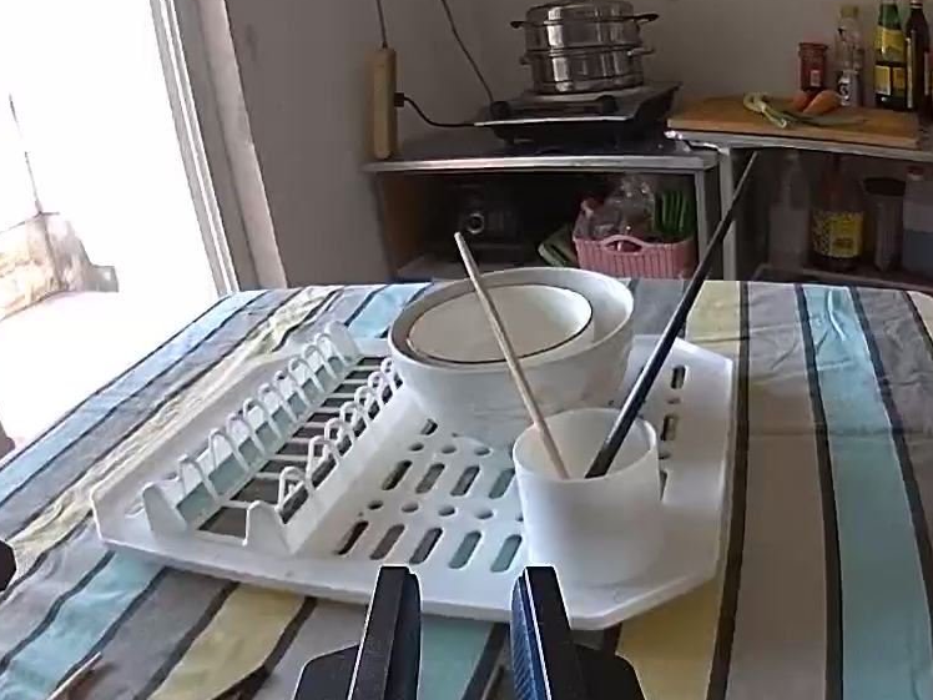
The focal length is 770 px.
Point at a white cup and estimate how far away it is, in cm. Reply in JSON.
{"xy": [599, 533], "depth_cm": 33.7}
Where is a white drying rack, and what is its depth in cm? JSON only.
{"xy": [308, 483], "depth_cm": 43.5}
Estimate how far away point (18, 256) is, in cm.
341.4
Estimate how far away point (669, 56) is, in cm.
157.7
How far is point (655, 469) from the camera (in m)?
0.340
